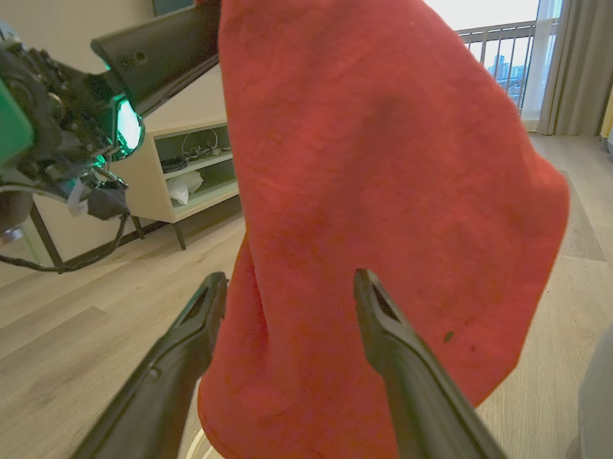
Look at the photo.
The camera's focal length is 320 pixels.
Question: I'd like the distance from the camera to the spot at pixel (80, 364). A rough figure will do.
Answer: 81 cm, roughly.

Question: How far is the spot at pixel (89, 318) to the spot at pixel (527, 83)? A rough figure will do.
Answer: That's roughly 371 cm.

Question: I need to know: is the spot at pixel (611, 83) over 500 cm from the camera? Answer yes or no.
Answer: No

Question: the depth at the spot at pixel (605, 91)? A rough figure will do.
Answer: The camera is 263 cm from the spot at pixel (605, 91).

